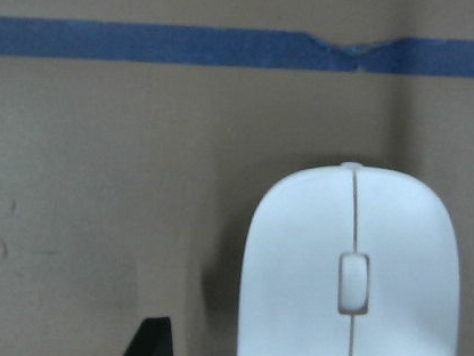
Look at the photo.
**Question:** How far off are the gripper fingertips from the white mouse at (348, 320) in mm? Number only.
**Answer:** 26

